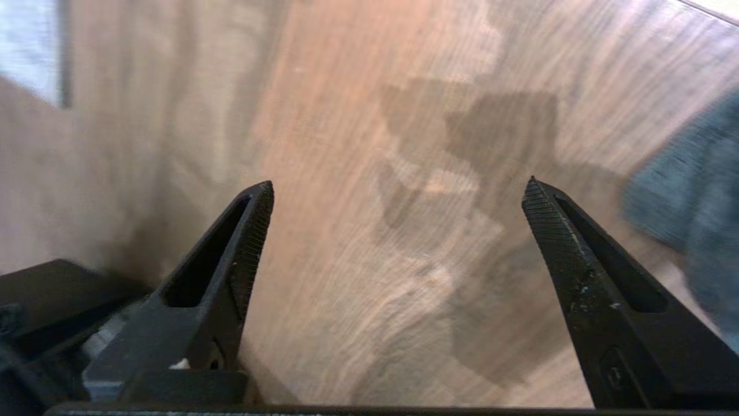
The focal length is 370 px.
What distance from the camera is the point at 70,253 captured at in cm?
62.5

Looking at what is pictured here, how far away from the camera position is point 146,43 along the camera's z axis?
0.36m

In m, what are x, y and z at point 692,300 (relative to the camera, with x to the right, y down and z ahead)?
(0.185, 0.053, 0.206)

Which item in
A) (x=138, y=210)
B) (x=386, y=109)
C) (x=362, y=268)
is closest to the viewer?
(x=386, y=109)

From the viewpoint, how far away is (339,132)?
0.938 ft

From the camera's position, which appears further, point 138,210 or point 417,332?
point 138,210

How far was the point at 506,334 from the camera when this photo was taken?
0.27 meters

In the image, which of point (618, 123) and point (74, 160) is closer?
point (618, 123)

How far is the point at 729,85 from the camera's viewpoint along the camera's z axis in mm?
172

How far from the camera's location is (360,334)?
1.144 feet

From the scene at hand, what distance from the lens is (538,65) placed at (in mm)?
207

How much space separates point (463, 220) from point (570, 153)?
8.0 cm

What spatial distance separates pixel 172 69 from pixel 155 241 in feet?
0.77

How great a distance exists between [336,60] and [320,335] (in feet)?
0.86

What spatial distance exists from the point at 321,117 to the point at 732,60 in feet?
0.78

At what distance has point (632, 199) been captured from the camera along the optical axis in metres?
0.20

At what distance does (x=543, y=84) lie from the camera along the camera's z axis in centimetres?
20.9

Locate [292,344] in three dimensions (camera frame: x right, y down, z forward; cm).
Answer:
(-8.3, 15.1, 40.6)

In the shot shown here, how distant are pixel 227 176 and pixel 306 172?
0.10 m

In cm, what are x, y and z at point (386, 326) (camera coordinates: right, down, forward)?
(1.7, 10.6, 32.9)

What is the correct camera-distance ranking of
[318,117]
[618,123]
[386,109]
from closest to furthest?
1. [618,123]
2. [386,109]
3. [318,117]

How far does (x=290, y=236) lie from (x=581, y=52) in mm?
267

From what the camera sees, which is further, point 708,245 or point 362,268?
point 362,268
